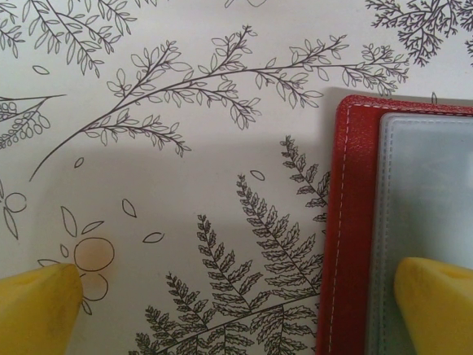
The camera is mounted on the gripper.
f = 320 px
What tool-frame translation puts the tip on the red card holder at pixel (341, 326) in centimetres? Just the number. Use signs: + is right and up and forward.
(3.2, -1.6, -0.5)
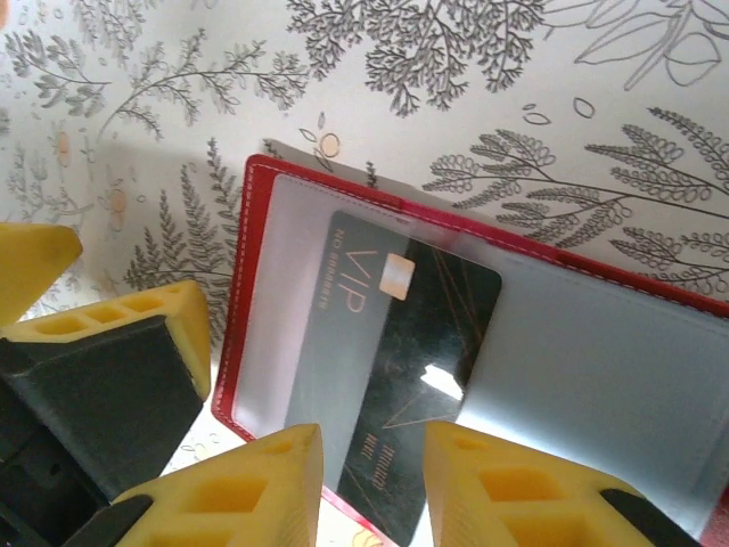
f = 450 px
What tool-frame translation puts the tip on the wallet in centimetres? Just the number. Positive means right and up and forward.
(0.5, 1.1, 3.5)
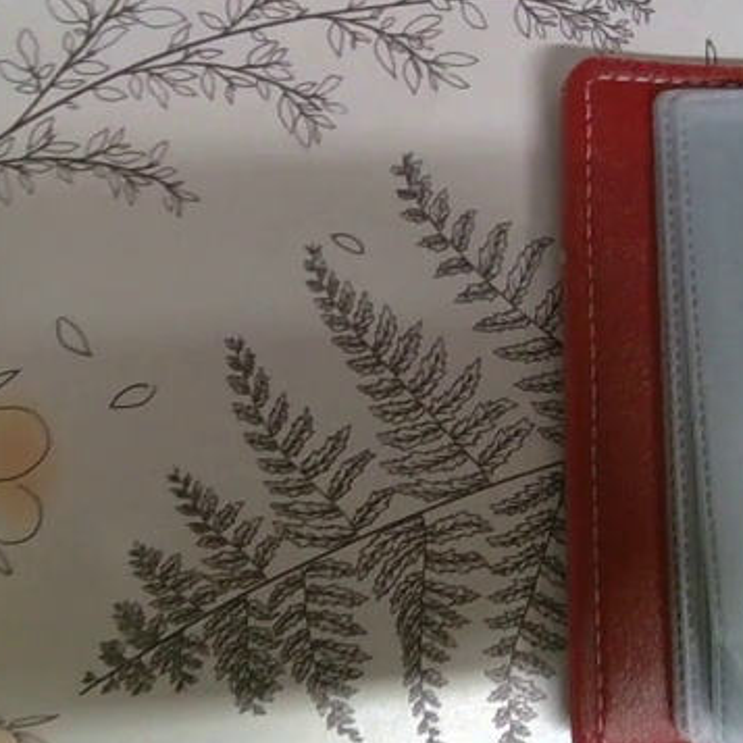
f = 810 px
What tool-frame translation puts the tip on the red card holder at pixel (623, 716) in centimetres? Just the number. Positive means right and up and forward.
(3.9, -3.9, 0.8)
